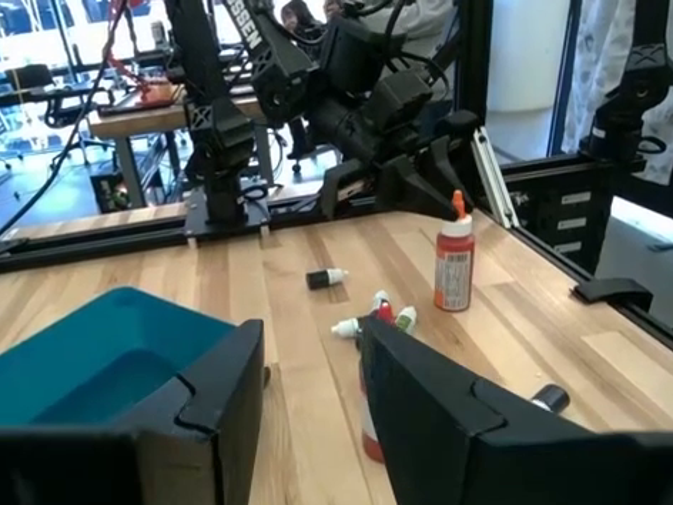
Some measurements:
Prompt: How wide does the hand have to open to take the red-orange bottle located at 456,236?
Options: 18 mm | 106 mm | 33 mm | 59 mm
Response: 33 mm

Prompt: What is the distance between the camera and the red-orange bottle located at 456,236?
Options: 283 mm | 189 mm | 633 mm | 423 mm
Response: 423 mm

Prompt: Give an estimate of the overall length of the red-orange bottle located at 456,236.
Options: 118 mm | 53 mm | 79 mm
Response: 118 mm

